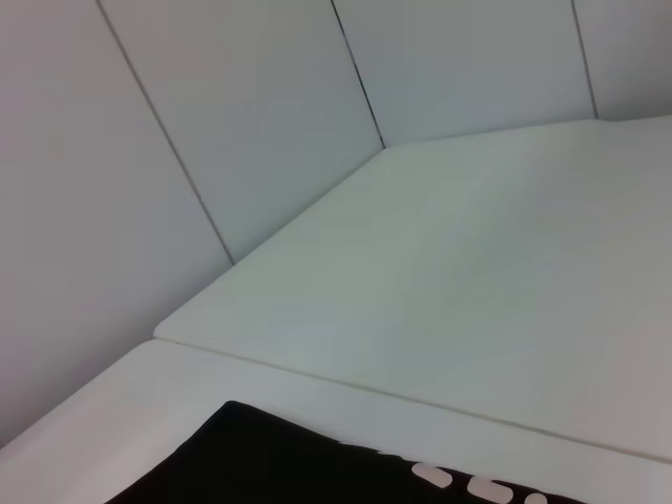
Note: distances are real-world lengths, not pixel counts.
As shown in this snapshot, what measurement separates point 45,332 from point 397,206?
1.663 feet

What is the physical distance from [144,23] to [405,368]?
0.60 m

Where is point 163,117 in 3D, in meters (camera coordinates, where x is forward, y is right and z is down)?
(0.905, -0.252, -0.194)

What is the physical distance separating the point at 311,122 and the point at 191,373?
0.52 metres

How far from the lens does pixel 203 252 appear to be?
0.96 metres

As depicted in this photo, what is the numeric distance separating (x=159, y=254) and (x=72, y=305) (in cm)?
13.4

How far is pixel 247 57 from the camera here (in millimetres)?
988

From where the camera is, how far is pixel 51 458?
0.69 m

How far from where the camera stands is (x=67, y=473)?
0.65m

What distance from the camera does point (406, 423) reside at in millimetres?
521

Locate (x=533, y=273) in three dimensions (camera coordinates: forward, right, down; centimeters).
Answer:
(64.5, 19.4, 1.9)

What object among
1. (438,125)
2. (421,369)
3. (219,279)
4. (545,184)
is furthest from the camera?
(438,125)

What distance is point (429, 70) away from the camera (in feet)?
3.48

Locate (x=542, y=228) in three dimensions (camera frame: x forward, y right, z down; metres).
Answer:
(0.720, 0.226, -0.029)

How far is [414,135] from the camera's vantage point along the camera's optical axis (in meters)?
1.16

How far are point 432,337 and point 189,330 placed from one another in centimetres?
36.6

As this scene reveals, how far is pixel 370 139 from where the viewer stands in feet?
3.89

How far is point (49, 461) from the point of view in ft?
2.24

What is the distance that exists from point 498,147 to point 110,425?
26.69 inches

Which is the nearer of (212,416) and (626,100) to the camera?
(212,416)

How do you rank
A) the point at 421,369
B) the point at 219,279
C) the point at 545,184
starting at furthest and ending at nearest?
1. the point at 219,279
2. the point at 545,184
3. the point at 421,369

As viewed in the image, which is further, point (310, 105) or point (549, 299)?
point (310, 105)
